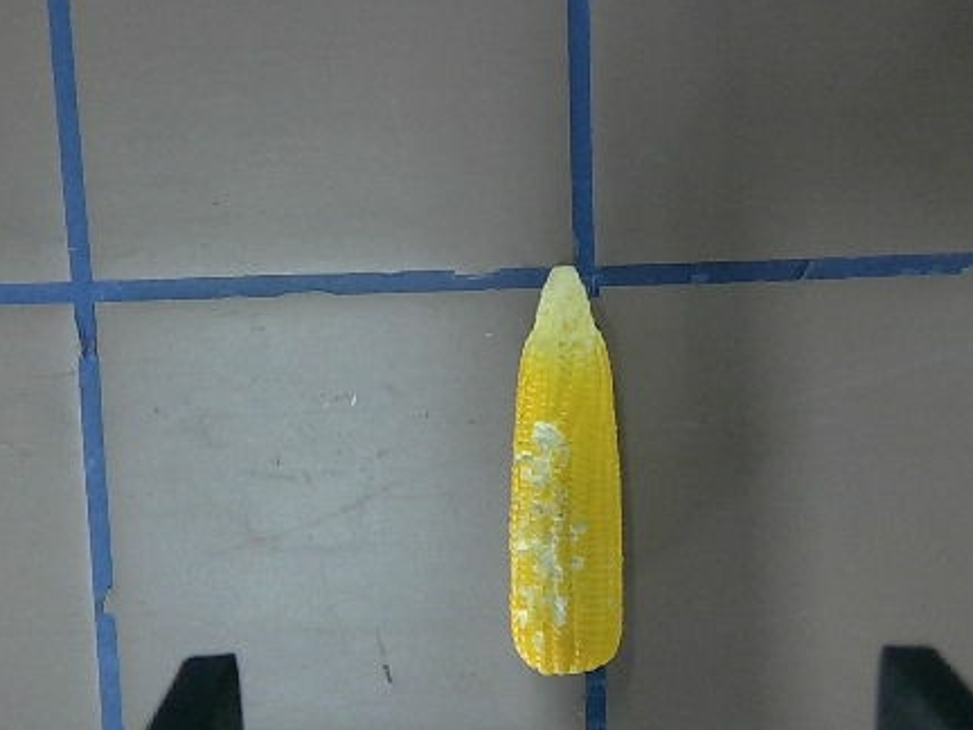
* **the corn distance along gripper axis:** 308 mm
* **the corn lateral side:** right
